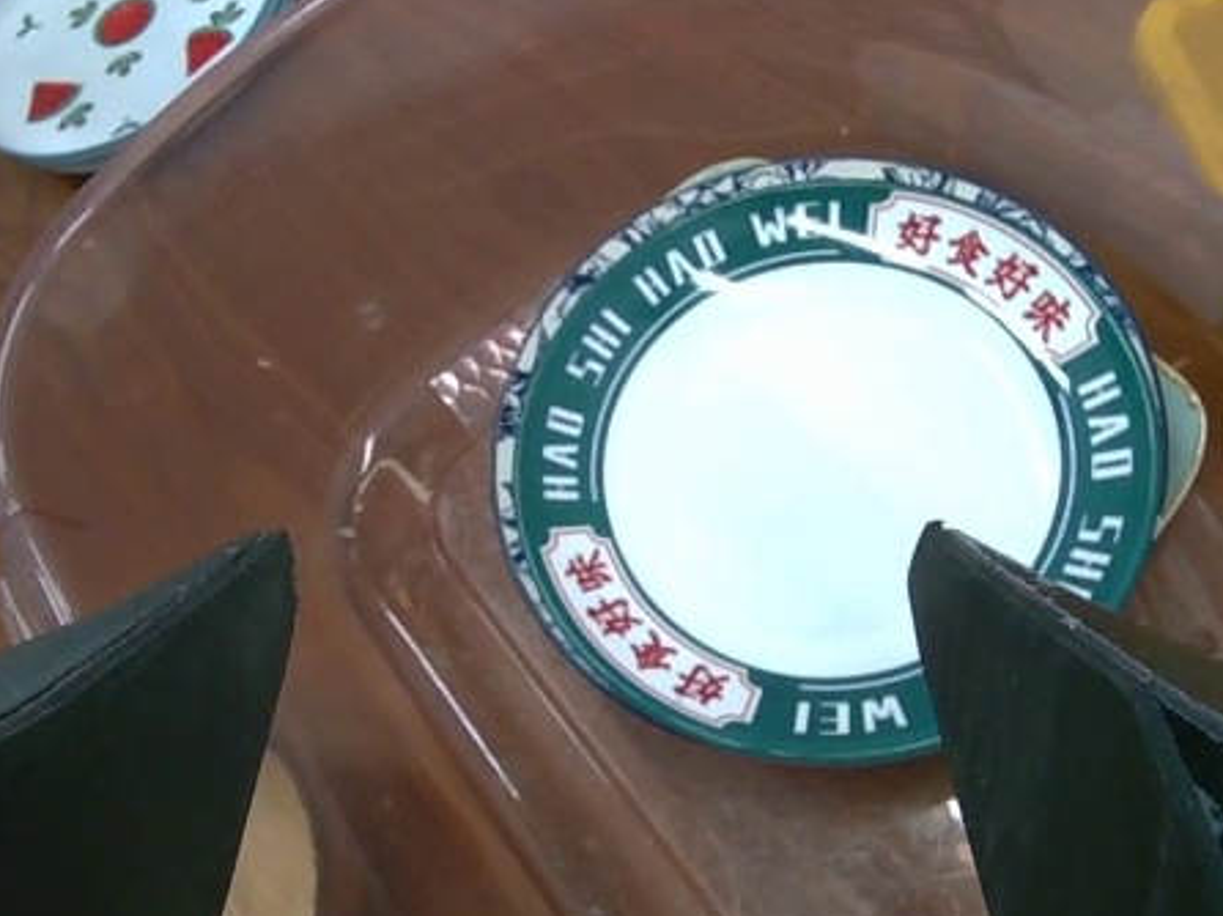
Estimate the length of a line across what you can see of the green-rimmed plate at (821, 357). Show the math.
True size ≈ 20.9 cm
Edges: (567, 652), (1080, 252)
Size in pixels = √((1080 - 567)² + (652 - 252)²) = 651 px
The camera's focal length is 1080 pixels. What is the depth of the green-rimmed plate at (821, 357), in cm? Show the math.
Depth = focal length × true size / size in pixels = 1080 × 20.9 / 651 = 34.7 cm
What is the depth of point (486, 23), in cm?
36.9
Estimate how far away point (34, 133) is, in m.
0.586
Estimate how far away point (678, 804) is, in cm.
36.4
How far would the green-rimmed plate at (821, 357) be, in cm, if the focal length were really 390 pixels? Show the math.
Depth = focal length × true size / size in pixels = 390 × 20.9 / 651 = 12.5 cm
